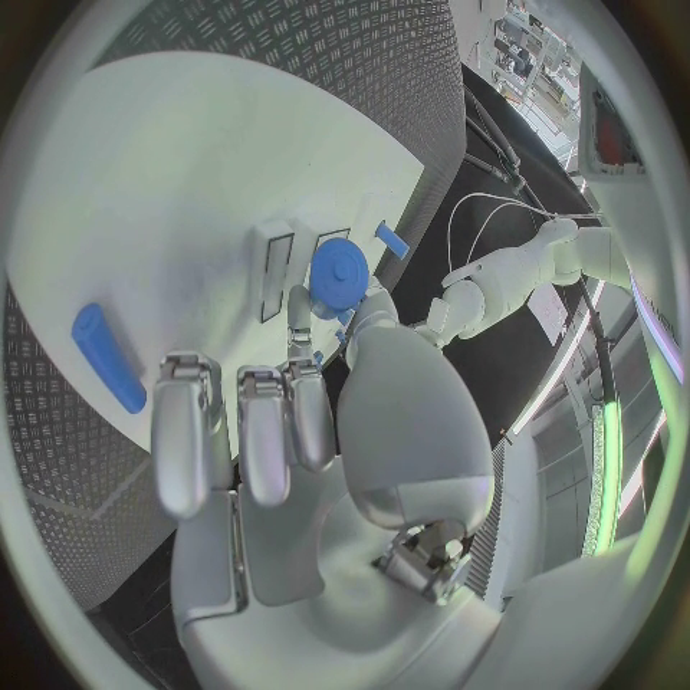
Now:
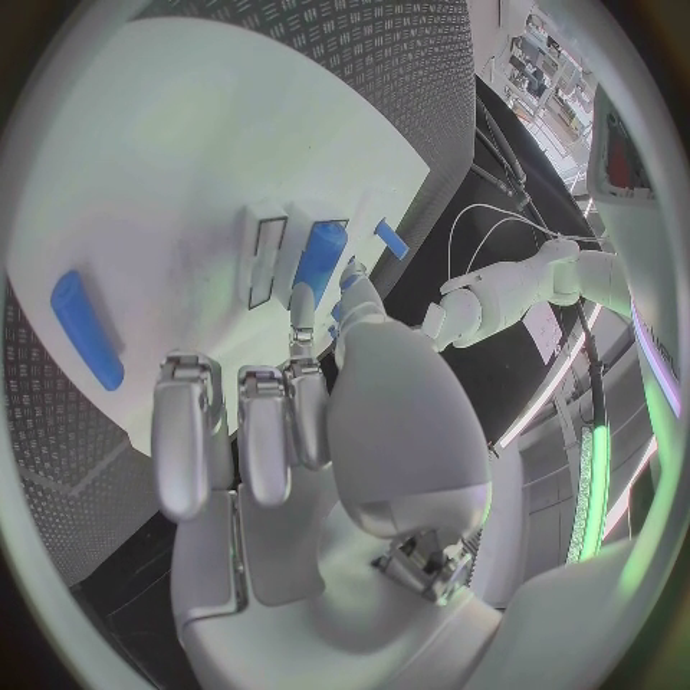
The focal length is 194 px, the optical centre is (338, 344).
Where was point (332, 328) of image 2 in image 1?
[339, 332]
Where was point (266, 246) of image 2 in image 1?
[275, 262]
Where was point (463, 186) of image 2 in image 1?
[458, 177]
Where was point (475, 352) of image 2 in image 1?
[481, 341]
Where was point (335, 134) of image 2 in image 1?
[333, 148]
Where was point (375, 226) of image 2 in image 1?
[375, 229]
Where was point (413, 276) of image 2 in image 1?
[414, 272]
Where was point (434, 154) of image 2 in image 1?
[428, 151]
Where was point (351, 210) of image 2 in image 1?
[352, 218]
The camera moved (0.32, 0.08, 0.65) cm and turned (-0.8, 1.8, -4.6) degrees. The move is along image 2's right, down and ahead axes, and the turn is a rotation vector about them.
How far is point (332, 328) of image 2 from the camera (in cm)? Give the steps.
In image 1: (339, 332)
Lens distortion: small
Without the rotation = (339, 332) rotated by (0.8, -1.8, 4.6) degrees = (334, 329)
Disparity in x = 334 - 332 = 2 px, too small to triangulate
Estimated depth: about 34.4 cm
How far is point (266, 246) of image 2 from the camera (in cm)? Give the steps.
In image 1: (275, 262)
Lens distortion: too large to triangulate
Estimated depth: about 9.9 cm
